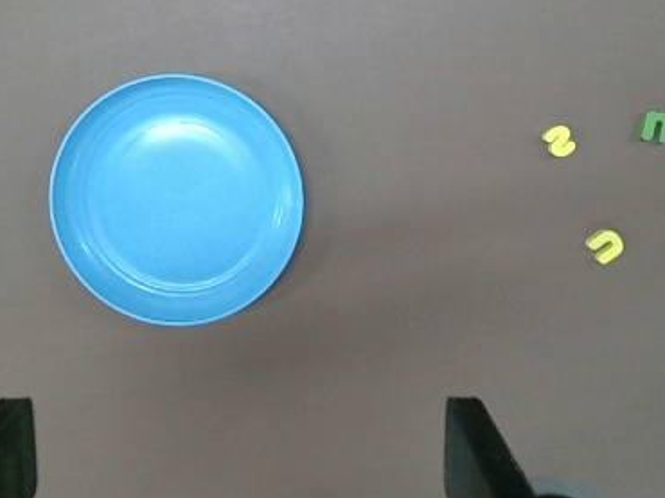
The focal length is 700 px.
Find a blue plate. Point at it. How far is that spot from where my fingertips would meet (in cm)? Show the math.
Where the fingertips would meet: at (242, 413), depth ≈ 16.4 cm
Blue plate: at (175, 187), depth ≈ 56.1 cm
Forward = object depth − fingertip depth = 56.1 − 16.4 = 39.7 cm
Right of the fingertips ≈ -7.9 cm
Down from the fingertips ≈ -3.2 cm
Distance = √(forward² + right² + down²) = √(39.7² + (-7.9)² + (-3.2)²) = 40.6 cm
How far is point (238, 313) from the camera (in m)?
0.575
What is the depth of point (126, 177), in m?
0.560
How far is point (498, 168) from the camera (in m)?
0.563
